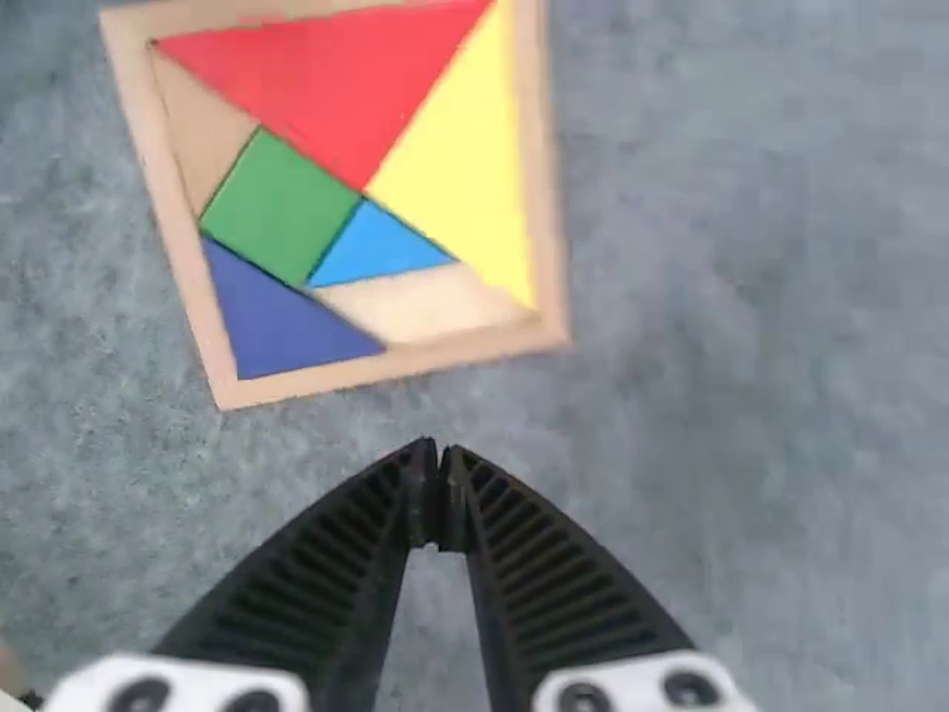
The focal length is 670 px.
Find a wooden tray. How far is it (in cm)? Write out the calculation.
Location: (544, 180)
Edges: (154, 208), (556, 176)
Span in pixels = sqrt((556 - 154)**2 + (208 - 176)**2) = 403 px
Real span ~ 13.2 cm
Distance from the camera = focal length * real span / span in pixels = 670 * 13.2 / 403 = 21.9 cm
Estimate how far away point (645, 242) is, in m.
0.249
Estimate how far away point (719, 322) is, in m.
0.266
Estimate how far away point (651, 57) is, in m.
0.227
